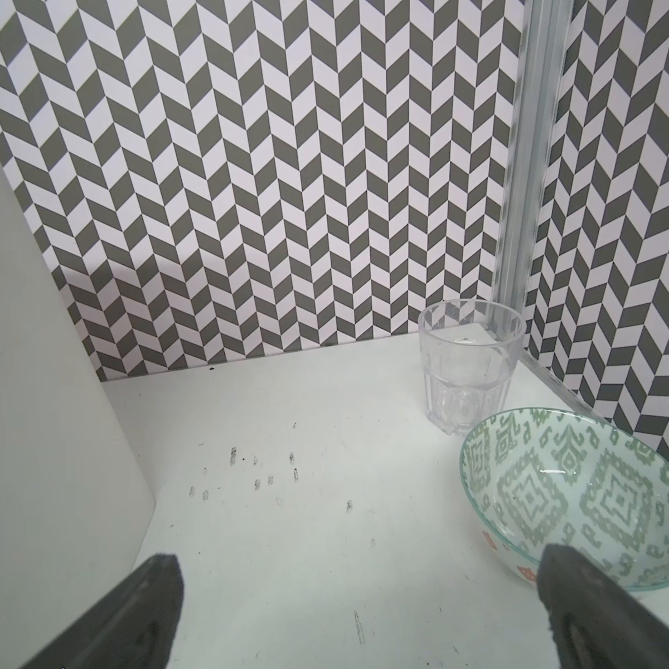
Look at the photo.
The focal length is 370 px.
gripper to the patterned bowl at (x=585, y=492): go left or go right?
Confirmed: right.
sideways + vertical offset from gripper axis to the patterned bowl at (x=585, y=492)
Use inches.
Shift 6.2 inches to the right and 3.7 inches down.
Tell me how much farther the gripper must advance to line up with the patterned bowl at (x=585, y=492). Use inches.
Roughly 4.5 inches.
